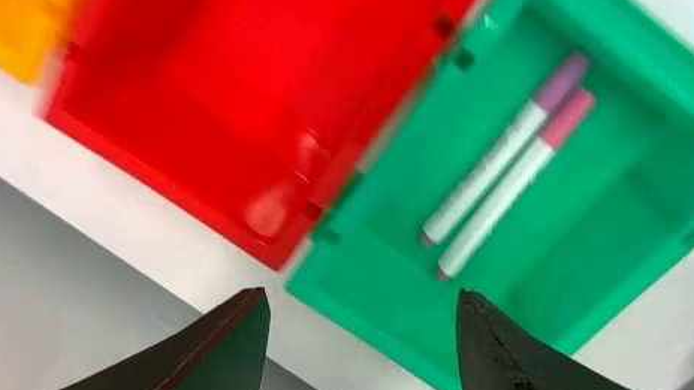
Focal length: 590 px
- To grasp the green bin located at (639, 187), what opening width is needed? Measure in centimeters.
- The green bin located at (639, 187): about 12 centimeters.
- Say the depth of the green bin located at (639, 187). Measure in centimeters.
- About 27 centimeters.
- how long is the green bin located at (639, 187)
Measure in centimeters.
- Somewhere around 18 centimeters.
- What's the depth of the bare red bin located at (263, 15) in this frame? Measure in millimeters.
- About 286 millimeters from the camera.
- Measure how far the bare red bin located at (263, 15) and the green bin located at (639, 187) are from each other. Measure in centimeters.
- About 20 centimeters apart.
